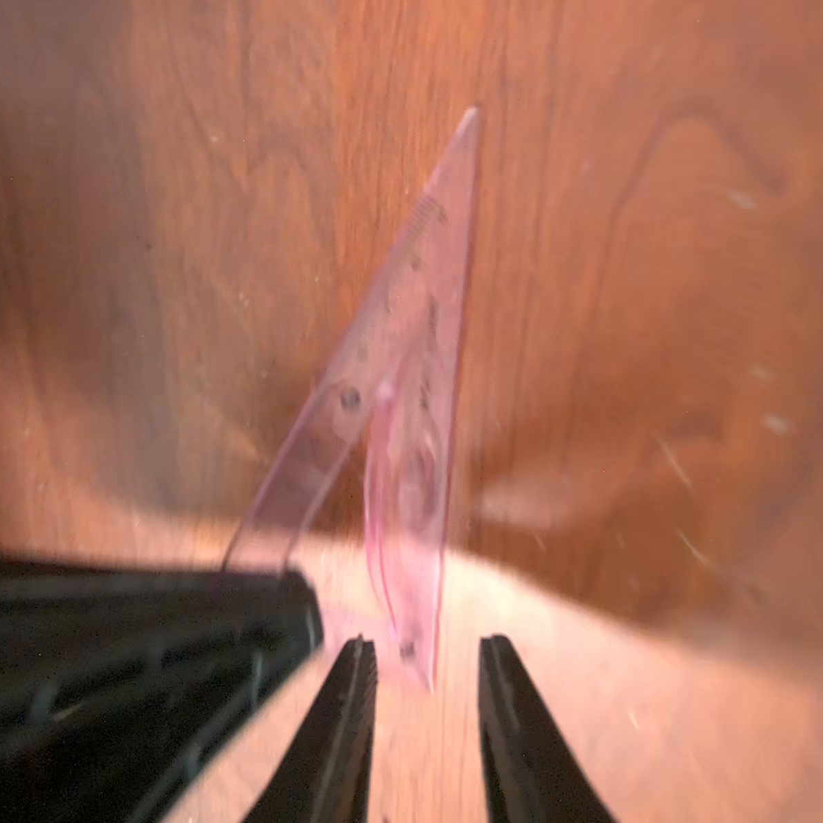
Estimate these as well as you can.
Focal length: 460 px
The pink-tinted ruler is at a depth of 0.110 m.
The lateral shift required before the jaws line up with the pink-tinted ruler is 0.013 m to the left.
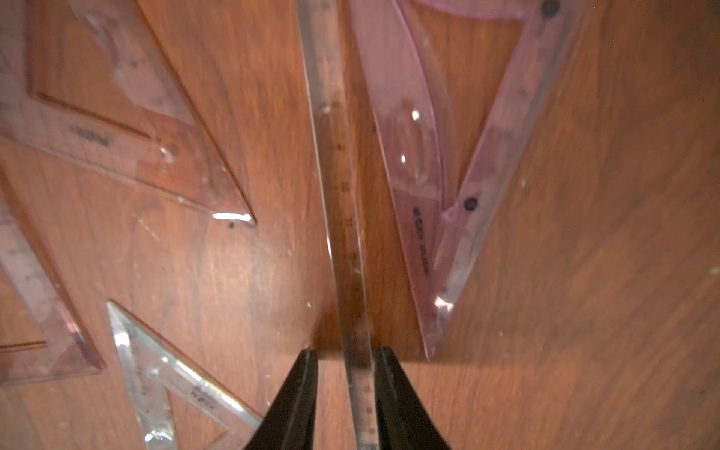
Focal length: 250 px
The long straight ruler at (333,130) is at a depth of 0.073 m.
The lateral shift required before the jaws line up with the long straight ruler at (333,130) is 0.006 m to the left.
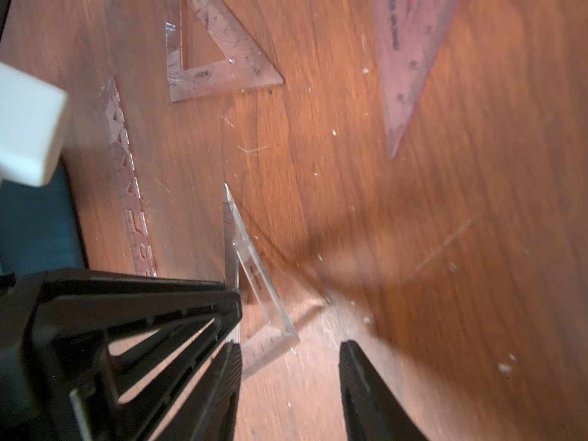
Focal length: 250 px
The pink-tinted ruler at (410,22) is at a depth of 0.080 m.
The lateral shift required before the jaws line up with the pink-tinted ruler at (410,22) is 0.037 m to the right.
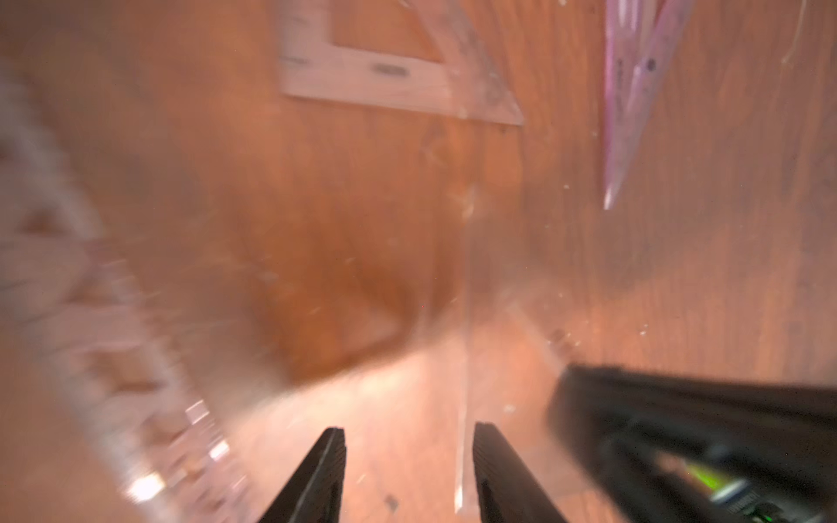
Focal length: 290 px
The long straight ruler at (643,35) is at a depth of 0.122 m.
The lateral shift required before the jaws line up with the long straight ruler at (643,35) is 0.096 m to the right.
